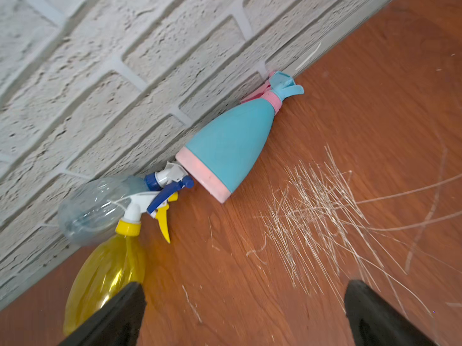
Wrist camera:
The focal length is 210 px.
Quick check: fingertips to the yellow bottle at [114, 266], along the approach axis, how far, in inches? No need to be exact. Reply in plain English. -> The fingertips would draw level with the yellow bottle at [114, 266] after a forward move of 6 in.
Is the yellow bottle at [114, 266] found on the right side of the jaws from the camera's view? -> nope
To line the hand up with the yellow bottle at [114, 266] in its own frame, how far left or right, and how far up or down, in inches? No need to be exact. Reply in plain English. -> To center the yellow bottle at [114, 266] on the tool axis, the gripper moves 7 in left and 6 in down.
